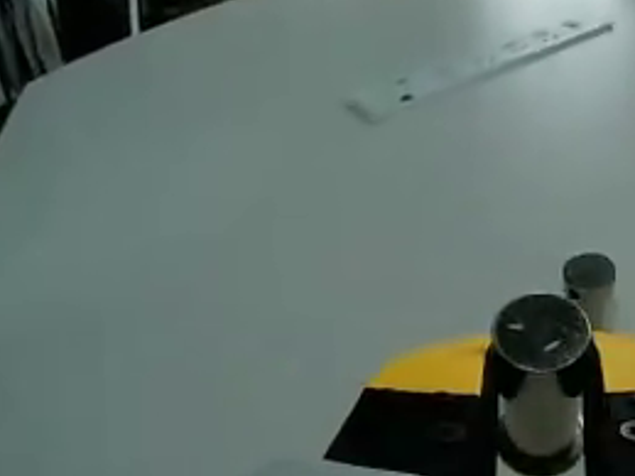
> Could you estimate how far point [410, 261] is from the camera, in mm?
292
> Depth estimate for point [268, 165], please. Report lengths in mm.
409
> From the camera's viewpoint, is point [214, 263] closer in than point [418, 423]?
no
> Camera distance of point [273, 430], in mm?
238
